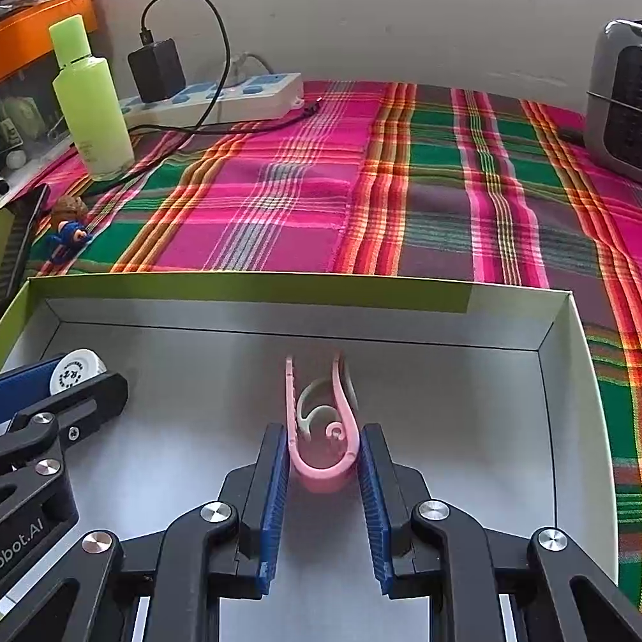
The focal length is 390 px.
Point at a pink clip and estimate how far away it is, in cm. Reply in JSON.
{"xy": [334, 452], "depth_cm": 11.4}
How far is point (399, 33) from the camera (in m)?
0.365
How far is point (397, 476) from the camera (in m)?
0.094
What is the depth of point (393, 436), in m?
0.131
